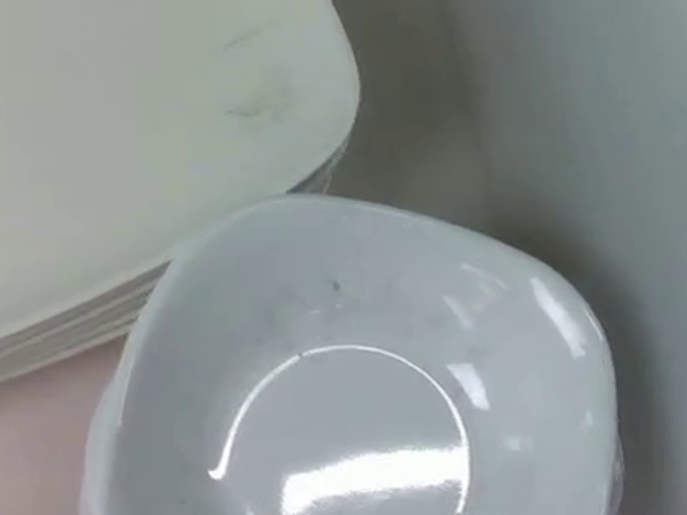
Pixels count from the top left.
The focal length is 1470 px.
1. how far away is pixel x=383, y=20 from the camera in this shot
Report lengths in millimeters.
506 mm.
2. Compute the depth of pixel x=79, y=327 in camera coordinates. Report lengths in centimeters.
41 cm.
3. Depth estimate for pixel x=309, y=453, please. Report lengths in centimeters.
40 cm.
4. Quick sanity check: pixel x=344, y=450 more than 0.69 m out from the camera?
No.
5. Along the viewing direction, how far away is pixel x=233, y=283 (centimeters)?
39 cm.
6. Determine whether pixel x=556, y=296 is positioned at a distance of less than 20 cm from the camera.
No.
